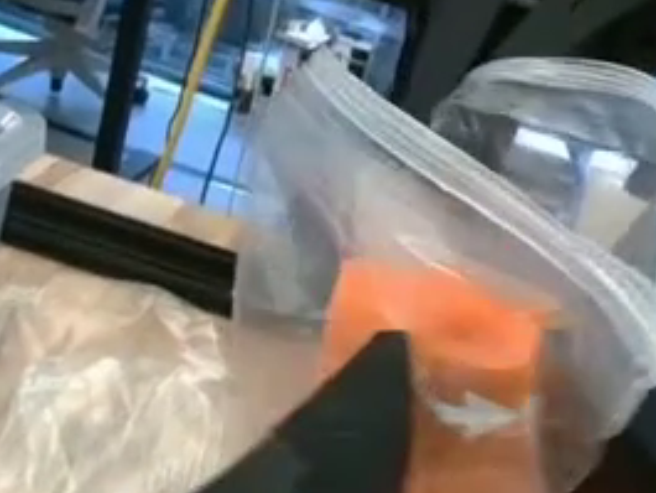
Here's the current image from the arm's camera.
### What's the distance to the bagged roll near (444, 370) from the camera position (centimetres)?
Approximately 9.9 cm

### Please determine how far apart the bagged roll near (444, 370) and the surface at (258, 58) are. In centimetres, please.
Approximately 347.9 cm

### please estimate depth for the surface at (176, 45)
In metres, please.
Approximately 3.004 m

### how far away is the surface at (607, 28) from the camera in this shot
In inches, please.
Approximately 6.2 in

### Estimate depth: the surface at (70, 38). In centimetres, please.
Approximately 283.6 cm

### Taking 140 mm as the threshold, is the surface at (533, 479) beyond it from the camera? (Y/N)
N

